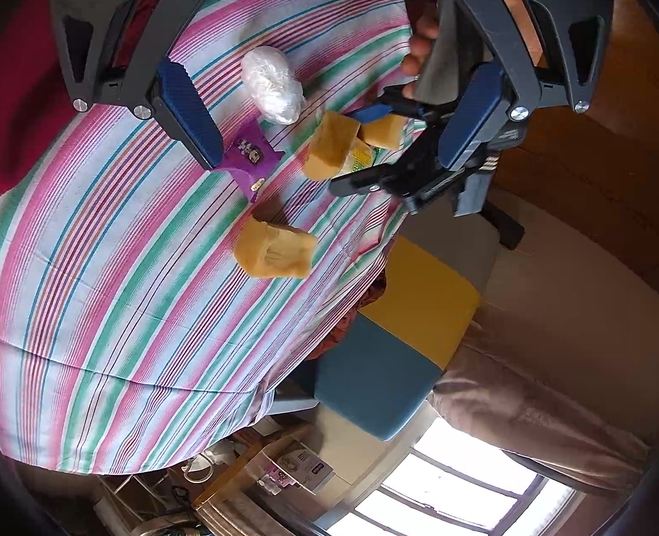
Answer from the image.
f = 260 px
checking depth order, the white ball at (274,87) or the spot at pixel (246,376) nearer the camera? The white ball at (274,87) is closer.
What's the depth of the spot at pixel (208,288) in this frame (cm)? 25.6 centimetres.
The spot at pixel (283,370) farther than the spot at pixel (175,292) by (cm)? By about 30.5 centimetres.
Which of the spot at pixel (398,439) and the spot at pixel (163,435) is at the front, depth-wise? Should be the spot at pixel (163,435).
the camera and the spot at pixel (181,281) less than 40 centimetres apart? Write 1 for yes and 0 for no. 1
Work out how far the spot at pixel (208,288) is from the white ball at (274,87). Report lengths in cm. Around 20.6 centimetres.
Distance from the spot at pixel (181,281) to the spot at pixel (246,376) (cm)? It's about 25.4 centimetres.
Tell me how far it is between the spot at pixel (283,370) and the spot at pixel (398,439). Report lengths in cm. approx 91.4 centimetres
